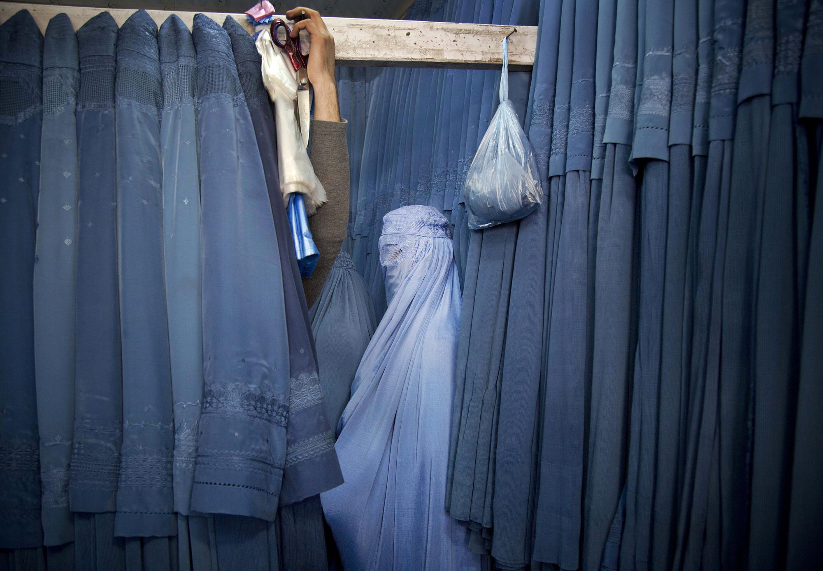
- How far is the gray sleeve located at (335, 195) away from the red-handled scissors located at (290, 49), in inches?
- about 13in
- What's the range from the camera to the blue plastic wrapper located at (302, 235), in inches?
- about 60in
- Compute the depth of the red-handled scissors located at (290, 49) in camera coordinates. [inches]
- about 62in
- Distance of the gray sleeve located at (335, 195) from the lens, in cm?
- about 156cm
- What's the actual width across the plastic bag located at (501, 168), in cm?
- about 15cm
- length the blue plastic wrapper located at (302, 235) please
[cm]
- about 18cm
